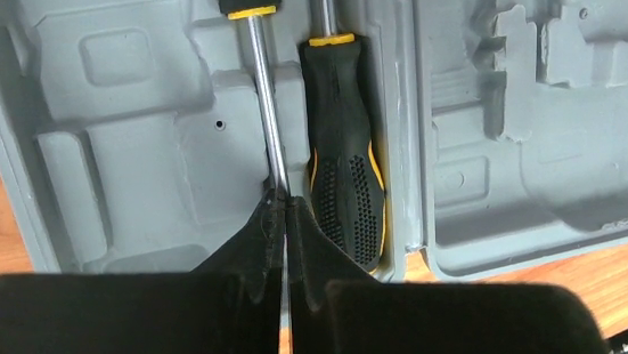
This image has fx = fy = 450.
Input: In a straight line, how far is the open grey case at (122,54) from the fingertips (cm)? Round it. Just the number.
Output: 7
